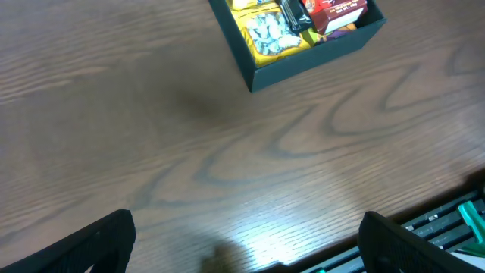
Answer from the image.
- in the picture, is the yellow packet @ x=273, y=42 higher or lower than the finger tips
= higher
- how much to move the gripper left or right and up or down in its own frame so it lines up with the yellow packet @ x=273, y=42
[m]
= right by 0.044 / up by 0.037
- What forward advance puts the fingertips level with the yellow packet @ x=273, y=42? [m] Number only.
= 0.320
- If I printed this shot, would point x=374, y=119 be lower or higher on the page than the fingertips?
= higher
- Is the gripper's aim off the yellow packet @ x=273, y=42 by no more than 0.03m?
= no
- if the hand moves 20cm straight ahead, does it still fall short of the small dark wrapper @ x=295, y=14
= yes
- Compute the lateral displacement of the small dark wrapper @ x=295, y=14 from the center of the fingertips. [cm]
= right by 7.5
